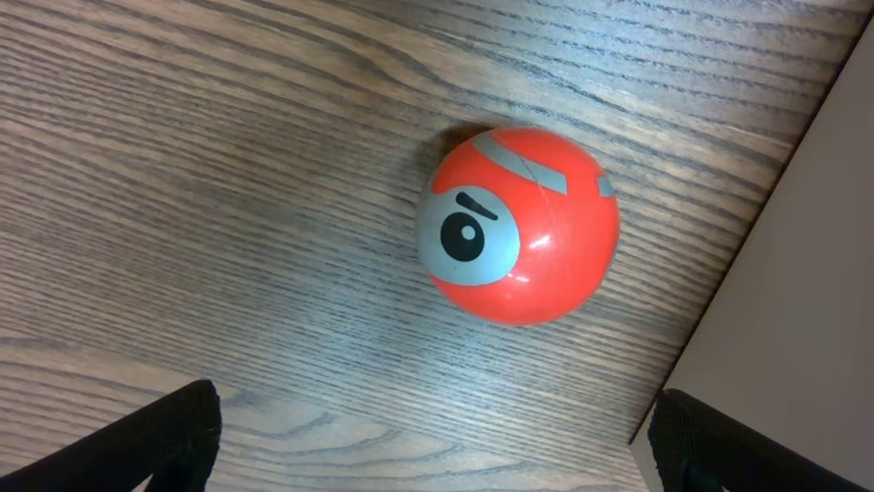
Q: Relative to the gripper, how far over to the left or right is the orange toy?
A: 2.0 centimetres to the right
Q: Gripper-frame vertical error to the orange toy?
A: 3.3 centimetres up
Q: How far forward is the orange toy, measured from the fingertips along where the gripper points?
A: 2.9 centimetres
